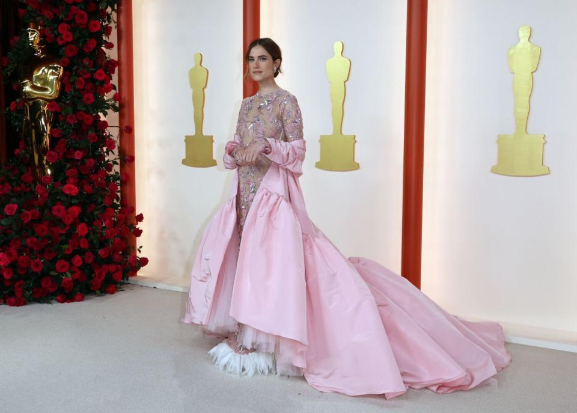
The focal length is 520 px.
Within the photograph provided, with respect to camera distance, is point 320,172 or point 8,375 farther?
point 320,172

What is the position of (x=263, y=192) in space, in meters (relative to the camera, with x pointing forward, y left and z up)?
(2.46, 0.12, 0.07)

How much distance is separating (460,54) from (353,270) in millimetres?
1783

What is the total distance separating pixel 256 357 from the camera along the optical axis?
7.95ft

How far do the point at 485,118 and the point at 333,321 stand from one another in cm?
180

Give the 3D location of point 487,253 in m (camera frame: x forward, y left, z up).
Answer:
(3.32, -1.28, -0.30)

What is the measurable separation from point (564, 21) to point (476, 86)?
0.58 m

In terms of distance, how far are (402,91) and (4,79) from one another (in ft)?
10.1

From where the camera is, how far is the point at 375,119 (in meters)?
3.60

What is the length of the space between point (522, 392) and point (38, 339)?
2.45 meters

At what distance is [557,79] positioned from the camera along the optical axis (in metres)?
3.04

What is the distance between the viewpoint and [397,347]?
2.30 metres

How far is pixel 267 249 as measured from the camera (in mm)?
2340

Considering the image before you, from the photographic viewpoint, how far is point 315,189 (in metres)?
3.85

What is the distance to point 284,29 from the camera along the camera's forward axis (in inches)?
153

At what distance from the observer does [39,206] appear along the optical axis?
355 cm

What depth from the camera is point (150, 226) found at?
459 cm

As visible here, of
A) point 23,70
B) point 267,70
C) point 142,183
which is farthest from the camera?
point 142,183

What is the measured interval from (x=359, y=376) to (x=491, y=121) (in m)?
1.91

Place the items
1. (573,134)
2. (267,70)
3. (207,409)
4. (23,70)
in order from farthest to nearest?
(23,70), (573,134), (267,70), (207,409)

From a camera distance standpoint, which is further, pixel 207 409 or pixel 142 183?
pixel 142 183

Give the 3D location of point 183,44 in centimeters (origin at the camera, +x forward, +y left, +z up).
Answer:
(432, 87, 135)
